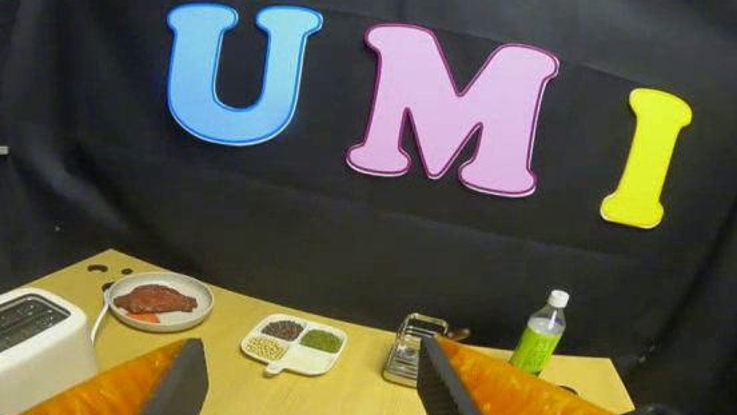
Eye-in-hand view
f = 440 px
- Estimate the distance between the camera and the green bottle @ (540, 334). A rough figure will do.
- Roughly 59 cm from the viewpoint.
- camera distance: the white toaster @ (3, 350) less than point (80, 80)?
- Yes.
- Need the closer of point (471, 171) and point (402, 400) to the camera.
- It looks like point (402, 400) is nearer.
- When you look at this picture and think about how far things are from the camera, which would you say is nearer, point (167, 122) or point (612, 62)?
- Point (612, 62) is nearer the lens.
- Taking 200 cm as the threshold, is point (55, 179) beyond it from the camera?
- No.
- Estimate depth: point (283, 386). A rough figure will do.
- 58 cm or so.
